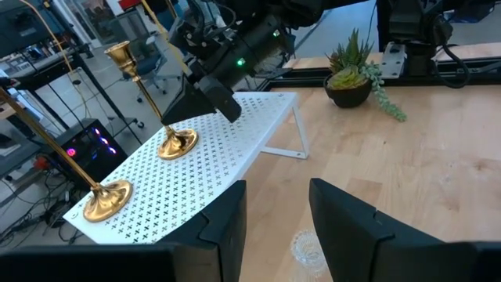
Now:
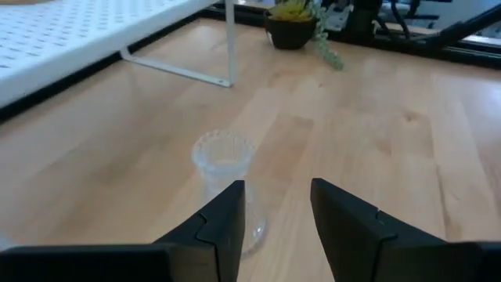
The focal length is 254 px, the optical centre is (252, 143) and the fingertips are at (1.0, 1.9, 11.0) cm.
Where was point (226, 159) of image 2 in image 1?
[311, 249]
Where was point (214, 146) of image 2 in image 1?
[303, 244]
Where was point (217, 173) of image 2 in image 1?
[306, 264]
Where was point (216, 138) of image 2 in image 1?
[304, 238]
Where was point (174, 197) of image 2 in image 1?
[280, 264]
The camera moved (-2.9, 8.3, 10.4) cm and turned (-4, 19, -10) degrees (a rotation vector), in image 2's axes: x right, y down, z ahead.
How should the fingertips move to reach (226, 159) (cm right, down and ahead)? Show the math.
Match in image 1: (311, 249)
Lens distortion: small
Corrected for the turn = (311, 249) rotated by (4, -19, 10) degrees = (209, 229)
Shift in y = 229 - 159 = 70 px
Pixels from centre = 229 - 143 = 86 px
Depth = (focal length * move down - pixels from centre * move ahead) / shift = (254 * 8.3 - 86 * 10.4) / 70 = (2108.2 - 894.4) / 70 = 1213.8 / 70 = 17.3 cm
Right of the camera = (x - centre x) * depth / focal length = (226 - 252) * 17.3 / 254 = -1.8 cm
Down from the camera = (y - centre y) * depth / focal length = (159 - 143) * 17.3 / 254 = 1.1 cm
Offset = (right, down, depth) - fingertips = (-1.8, 1.1, 17.3) - (1.0, 1.9, 11.0) = (-2.8, -0.8, 6.3) cm
Between the fingers? no
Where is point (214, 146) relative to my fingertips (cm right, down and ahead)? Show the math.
Match in image 1: (303, 244)
Lens distortion: small
Corrected for the turn = (303, 244) rotated by (4, -19, 10) degrees = (202, 224)
Shift in y = 224 - 146 = 78 px
Pixels from centre = 224 - 143 = 81 px
Depth = (focal length * move down - pixels from centre * move ahead) / shift = (254 * 8.3 - 81 * 10.4) / 78 = (2108.2 - 842.4) / 78 = 1265.8 / 78 = 16.2 cm
Right of the camera = (x - centre x) * depth / focal length = (214 - 252) * 16.2 / 254 = -2.4 cm
Down from the camera = (y - centre y) * depth / focal length = (146 - 143) * 16.2 / 254 = 0.2 cm
Offset = (right, down, depth) - fingertips = (-2.4, 0.2, 16.2) - (1.0, 1.9, 11.0) = (-3.4, -1.7, 5.2) cm
Between the fingers? no
